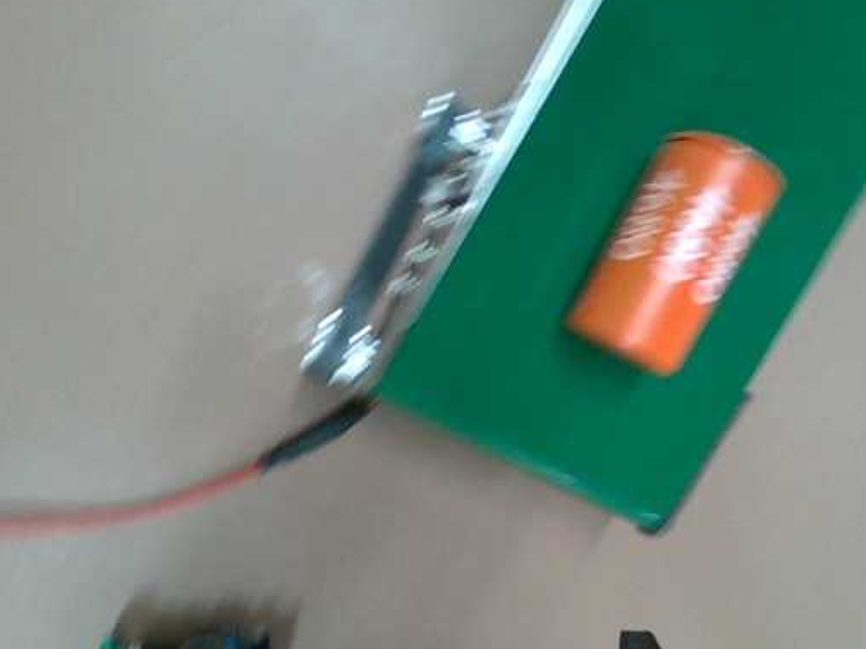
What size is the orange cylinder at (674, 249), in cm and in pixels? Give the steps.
Actual size ≈ 9.0 cm
Edge pixels: (615, 353), (737, 141)
Apparent size = √((737 - 615)² + (353 - 141)²) = 245 px
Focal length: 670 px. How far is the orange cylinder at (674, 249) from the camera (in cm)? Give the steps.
Distance from the camera = focal length × actual size / apparent size = 670 × 9.0 / 245 = 24.6 cm
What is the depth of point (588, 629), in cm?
39.6
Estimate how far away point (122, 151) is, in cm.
27.7
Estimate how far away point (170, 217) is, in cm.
28.8
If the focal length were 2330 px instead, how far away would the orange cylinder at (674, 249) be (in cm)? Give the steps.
Distance from the camera = focal length × actual size / apparent size = 2330 × 9.0 / 245 = 85.6 cm
